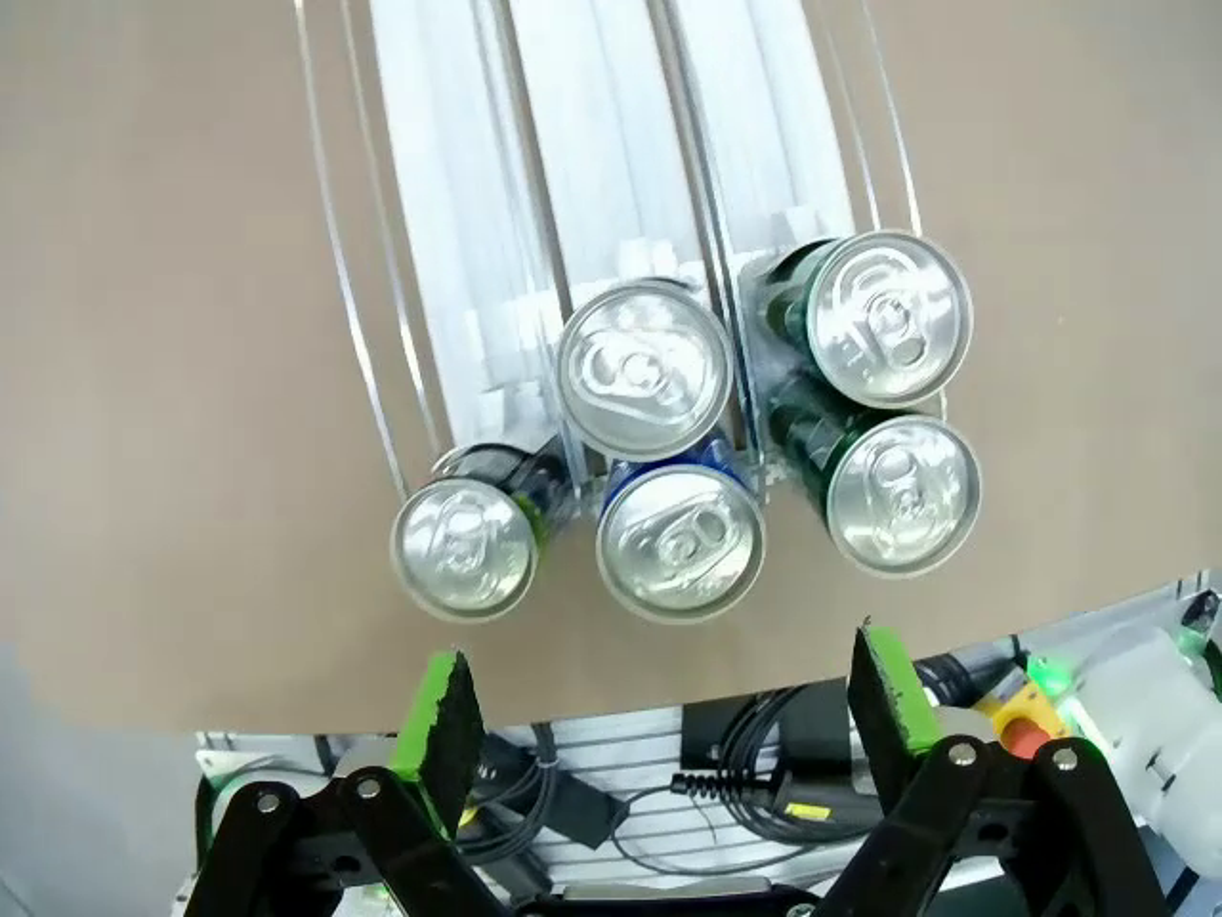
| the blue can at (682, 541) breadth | 5 cm |
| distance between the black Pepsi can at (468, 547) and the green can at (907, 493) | 15 cm |
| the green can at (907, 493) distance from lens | 20 cm |
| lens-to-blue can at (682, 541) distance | 21 cm |
